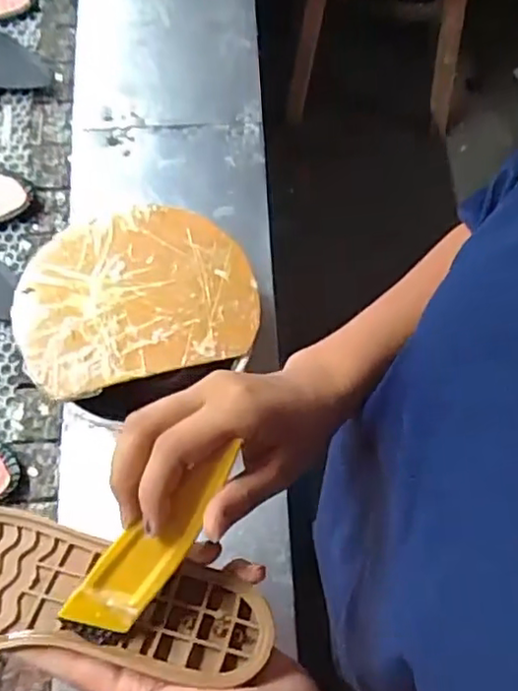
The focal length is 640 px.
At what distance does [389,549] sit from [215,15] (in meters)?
0.84

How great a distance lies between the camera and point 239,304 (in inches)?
26.04

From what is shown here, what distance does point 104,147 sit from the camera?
0.83 metres

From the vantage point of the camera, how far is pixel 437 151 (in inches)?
67.41

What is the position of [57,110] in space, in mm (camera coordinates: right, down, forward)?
(-264, -304, 883)

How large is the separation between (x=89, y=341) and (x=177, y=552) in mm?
382

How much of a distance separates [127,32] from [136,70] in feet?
0.22

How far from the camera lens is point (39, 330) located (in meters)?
0.66

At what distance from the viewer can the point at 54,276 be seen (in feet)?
2.22

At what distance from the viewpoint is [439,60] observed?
5.047 ft

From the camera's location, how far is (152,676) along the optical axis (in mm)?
300

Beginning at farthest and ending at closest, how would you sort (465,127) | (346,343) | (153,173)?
(465,127), (153,173), (346,343)

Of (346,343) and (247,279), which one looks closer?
(346,343)

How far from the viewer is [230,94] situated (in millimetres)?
852

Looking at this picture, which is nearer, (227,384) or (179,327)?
(227,384)

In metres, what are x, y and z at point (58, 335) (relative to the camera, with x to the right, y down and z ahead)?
(-0.200, -0.008, 0.652)

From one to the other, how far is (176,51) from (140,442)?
2.414ft

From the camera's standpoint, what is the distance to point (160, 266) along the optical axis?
68.2cm

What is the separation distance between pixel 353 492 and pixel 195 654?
144mm

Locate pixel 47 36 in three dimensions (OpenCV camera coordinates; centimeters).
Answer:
(-29.2, -42.5, 94.4)

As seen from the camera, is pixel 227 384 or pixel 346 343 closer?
pixel 227 384

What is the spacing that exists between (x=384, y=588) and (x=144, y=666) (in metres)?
0.13

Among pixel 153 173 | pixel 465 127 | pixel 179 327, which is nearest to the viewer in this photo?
pixel 179 327
